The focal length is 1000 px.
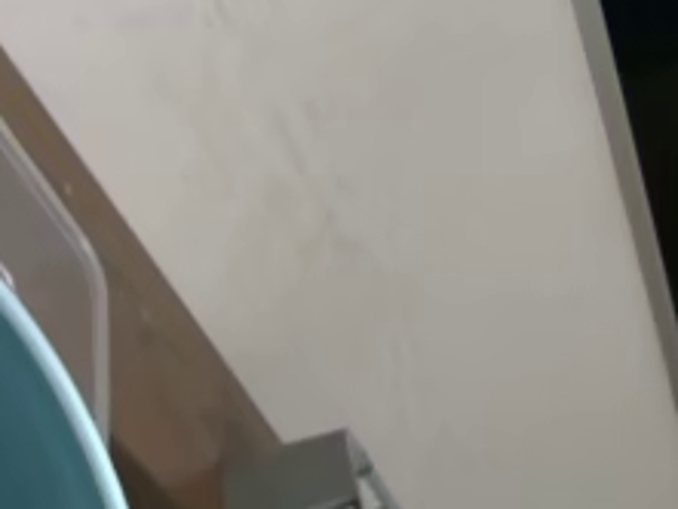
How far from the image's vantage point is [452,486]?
107.6cm

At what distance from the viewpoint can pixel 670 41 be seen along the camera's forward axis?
0.79m

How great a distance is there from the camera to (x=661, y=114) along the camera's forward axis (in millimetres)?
832

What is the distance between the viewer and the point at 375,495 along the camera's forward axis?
81.8 centimetres

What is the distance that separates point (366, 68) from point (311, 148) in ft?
0.24

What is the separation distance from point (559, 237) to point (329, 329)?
0.661ft

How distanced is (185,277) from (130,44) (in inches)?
8.68

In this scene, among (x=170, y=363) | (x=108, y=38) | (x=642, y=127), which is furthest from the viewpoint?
(x=642, y=127)

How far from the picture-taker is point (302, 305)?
2.788ft

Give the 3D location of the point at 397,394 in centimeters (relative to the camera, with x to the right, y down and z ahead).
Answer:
(4.8, 12.9, 95.4)

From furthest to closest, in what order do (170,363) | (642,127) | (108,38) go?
(642,127) > (170,363) > (108,38)

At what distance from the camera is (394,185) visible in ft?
2.58

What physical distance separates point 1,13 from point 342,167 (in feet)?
0.91

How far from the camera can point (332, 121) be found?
73.2 cm

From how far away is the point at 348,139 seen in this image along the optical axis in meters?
0.75

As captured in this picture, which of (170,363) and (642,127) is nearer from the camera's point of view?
(170,363)

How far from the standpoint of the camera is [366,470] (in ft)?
2.59

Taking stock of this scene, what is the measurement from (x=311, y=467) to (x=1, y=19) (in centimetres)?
38.2

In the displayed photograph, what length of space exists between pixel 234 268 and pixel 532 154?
0.24 meters

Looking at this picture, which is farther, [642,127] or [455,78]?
[642,127]

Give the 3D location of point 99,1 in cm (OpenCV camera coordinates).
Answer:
(-15.5, -16.4, 62.6)

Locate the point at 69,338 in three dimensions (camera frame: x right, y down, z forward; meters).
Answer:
(-0.097, 0.030, 0.347)
